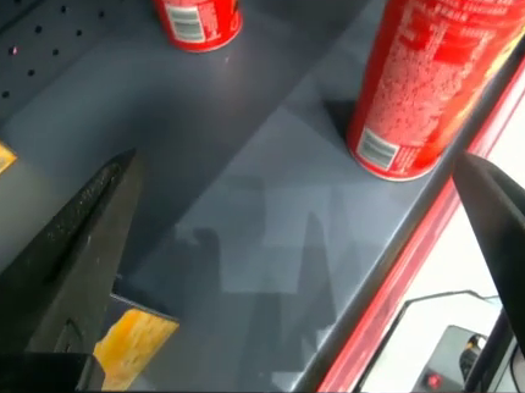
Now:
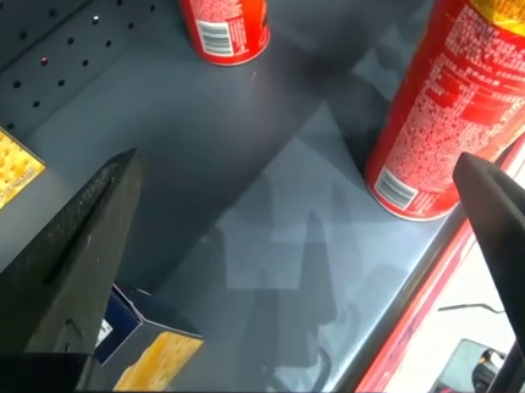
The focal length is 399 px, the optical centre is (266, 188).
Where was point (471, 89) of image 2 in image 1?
[441, 28]
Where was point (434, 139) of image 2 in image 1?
[410, 88]
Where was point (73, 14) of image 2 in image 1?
[40, 1]
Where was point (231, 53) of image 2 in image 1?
[203, 38]
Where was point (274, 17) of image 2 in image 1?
[245, 2]
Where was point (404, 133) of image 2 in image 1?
[382, 87]
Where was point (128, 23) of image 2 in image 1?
[99, 12]
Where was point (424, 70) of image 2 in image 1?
[395, 17]
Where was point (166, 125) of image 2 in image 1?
[141, 110]
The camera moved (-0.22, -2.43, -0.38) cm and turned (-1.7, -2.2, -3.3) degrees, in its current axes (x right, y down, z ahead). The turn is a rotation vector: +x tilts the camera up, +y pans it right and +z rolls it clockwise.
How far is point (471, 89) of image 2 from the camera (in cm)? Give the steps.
In image 1: (441, 28)
Lens distortion: small
Corrected for the turn = (441, 28) rotated by (1.7, 2.2, 3.3) degrees = (471, 22)
Disparity in y = 22 - 89 = -67 px
Pixels from centre = 22 - 188 = -166 px
Depth = (focal length * move down - pixels from centre * move ahead) / disparity = (399 * (-2.43) - (-166) * (-0.38)) / (-67) = (-969.57 - 63.08) / (-67) = -1032.65 / (-67) = 15.4 cm
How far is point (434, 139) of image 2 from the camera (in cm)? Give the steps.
In image 1: (410, 88)
Lens distortion: small
Corrected for the turn = (410, 88) rotated by (1.7, 2.2, 3.3) degrees = (435, 83)
Disparity in y = 83 - 139 = -56 px
Pixels from centre = 83 - 188 = -105 px
Depth = (focal length * move down - pixels from centre * move ahead) / disparity = (399 * (-2.43) - (-105) * (-0.38)) / (-56) = (-969.57 - 39.9) / (-56) = -1009.47 / (-56) = 18.0 cm
